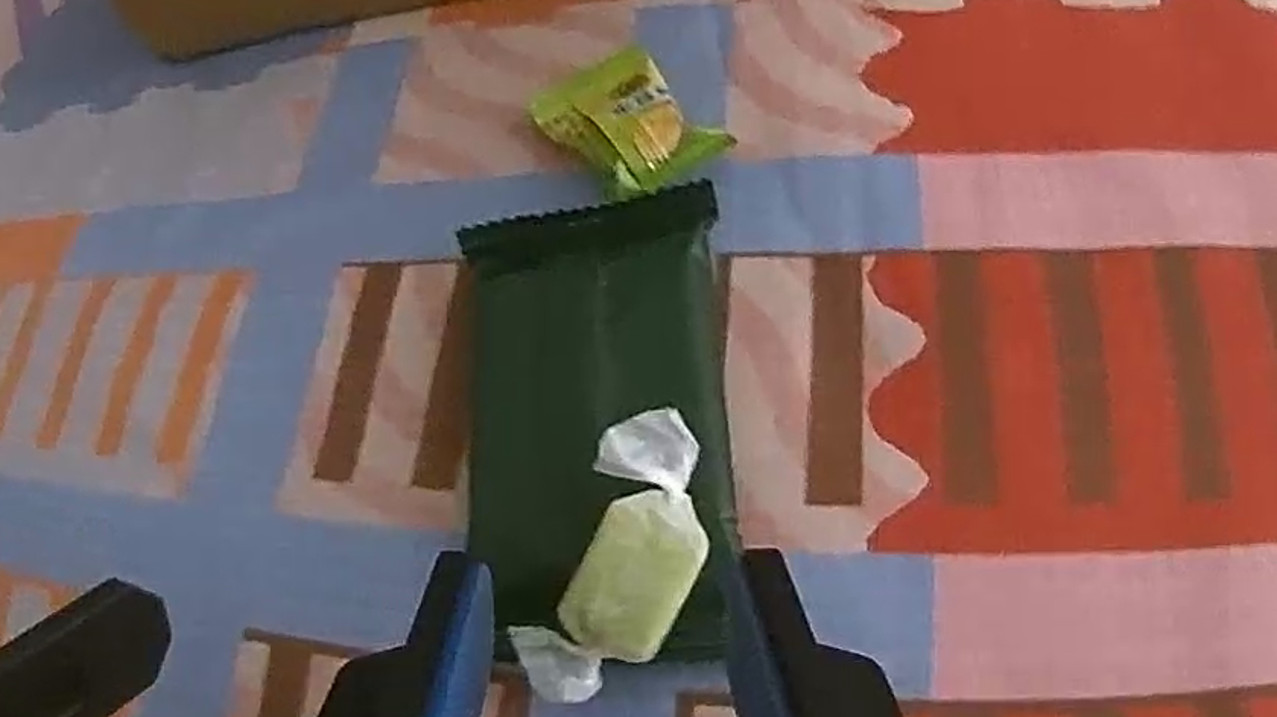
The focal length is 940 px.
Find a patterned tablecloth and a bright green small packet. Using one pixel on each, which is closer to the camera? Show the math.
Patterned tablecloth: pixel (1127, 222), depth ≈ 16.7 cm
Bright green small packet: pixel (628, 123), depth ≈ 19.5 cm
Compare the depths: 16.7 < 19.5
Closer to the camera: patterned tablecloth
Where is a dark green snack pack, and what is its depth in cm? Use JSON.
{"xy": [595, 389], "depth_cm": 16.6}
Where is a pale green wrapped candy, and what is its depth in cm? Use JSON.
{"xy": [633, 564], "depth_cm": 14.0}
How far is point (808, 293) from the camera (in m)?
0.18
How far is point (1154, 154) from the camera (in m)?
0.17
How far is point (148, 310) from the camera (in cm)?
22.2
